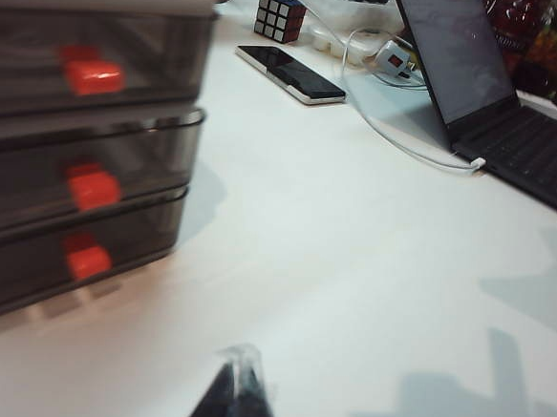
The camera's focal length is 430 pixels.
Operator: How far apart are the point at (276, 90) and the point at (258, 23) in real space, point to point? No need to be exact.
Robot: About 25 centimetres
Operator: How much distance separates the camera from the point at (396, 390)? No need to be exact.
Robot: About 24 centimetres
Operator: Based on this photo, what's the distance between the point at (97, 48) and the point at (95, 152)? No need to be exact.
Robot: About 5 centimetres
Operator: in the picture how much farther away the point at (258, 23) is than the point at (276, 90)
No need to be exact.
Robot: About 18 centimetres
Operator: How far back from the lens is the point at (83, 225)? No need to be exact.
Robot: About 23 centimetres
Operator: From this vantage point, how far off is the point at (97, 48)? No need to be exact.
Robot: About 19 centimetres
Operator: I'd like the distance from the camera to the point at (44, 166). No need to be exact.
Robot: About 20 centimetres
